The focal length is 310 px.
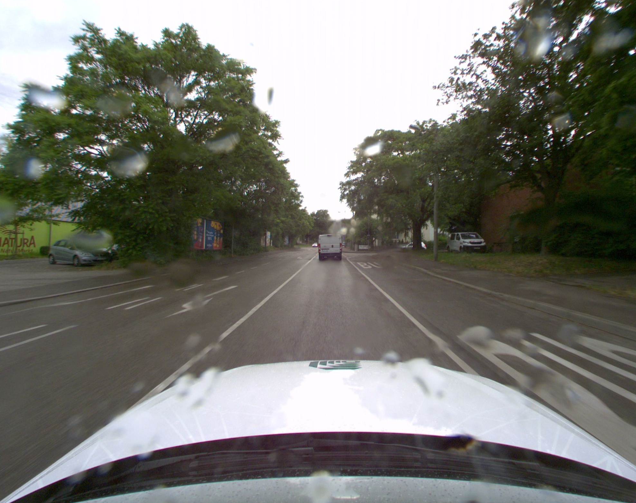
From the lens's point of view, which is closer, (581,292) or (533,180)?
(581,292)

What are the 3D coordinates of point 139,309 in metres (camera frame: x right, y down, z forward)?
(-4.18, 1.34, 7.57)

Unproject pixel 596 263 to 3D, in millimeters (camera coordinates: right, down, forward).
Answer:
(11850, 483, 12843)

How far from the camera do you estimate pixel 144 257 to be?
18013 mm

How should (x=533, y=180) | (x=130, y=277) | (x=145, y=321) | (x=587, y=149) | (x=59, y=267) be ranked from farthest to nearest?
1. (x=59, y=267)
2. (x=533, y=180)
3. (x=130, y=277)
4. (x=587, y=149)
5. (x=145, y=321)

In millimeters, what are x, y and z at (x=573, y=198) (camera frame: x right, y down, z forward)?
(11723, -2399, 13790)

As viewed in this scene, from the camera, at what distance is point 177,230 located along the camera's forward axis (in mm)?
20443

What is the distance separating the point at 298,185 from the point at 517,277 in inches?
1266

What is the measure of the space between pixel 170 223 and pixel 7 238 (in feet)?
71.7

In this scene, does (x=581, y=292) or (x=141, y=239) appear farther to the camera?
(x=141, y=239)

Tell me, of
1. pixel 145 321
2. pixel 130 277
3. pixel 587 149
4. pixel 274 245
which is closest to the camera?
pixel 145 321

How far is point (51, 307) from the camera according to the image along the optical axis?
8.04 metres

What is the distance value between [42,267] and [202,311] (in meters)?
16.2

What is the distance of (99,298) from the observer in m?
9.25

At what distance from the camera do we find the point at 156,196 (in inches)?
667

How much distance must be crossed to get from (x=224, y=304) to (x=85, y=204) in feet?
46.4

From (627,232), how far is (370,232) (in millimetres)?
36946

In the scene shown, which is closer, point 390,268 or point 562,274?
point 562,274

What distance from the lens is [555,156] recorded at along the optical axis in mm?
14807

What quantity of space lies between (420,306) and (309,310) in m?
2.64

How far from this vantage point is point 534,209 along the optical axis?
18931 millimetres

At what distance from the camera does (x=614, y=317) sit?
529 centimetres

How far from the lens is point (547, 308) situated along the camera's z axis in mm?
6524
